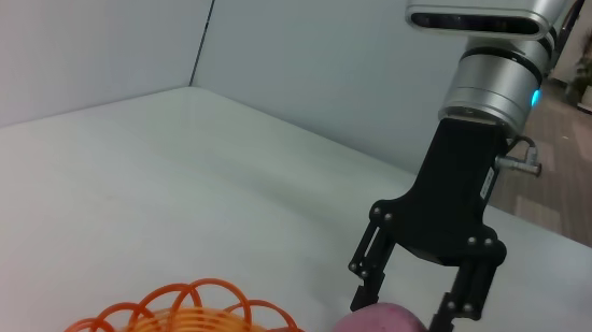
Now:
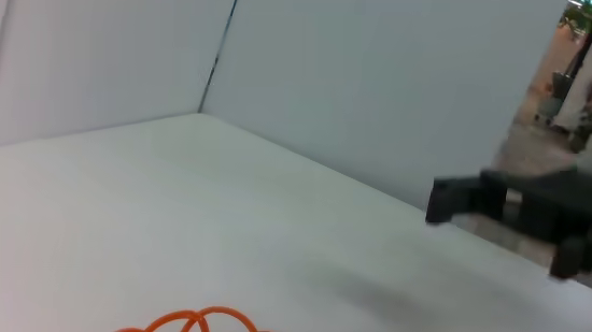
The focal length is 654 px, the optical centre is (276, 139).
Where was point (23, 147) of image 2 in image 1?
[16, 130]
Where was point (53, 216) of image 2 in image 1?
[48, 197]
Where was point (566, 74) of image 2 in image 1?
[563, 27]
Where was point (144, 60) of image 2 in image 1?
[131, 38]
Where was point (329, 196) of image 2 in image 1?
[320, 164]
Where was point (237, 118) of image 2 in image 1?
[227, 90]
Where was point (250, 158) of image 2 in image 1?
[241, 130]
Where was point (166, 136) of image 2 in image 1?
[157, 112]
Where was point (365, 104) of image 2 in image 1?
[353, 72]
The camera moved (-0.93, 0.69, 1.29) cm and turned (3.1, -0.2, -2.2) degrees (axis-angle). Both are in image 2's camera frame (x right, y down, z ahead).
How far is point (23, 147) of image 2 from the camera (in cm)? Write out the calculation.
Same point in image 1: (16, 130)
Lens distortion: small
With the camera's turn undone = (16, 130) rotated by (-3.1, 0.2, 2.2) degrees = (18, 155)
Disparity in y = 155 − 147 = 8 px, too small to triangulate
Depth ≈ 58.0 cm
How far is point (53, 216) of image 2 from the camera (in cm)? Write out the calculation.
Same point in image 1: (48, 197)
Lens distortion: small
With the camera's turn undone = (48, 197) rotated by (-3.1, 0.2, 2.2) degrees = (46, 224)
Disparity in y = 224 − 216 = 8 px, too small to triangulate
Depth ≈ 48.2 cm
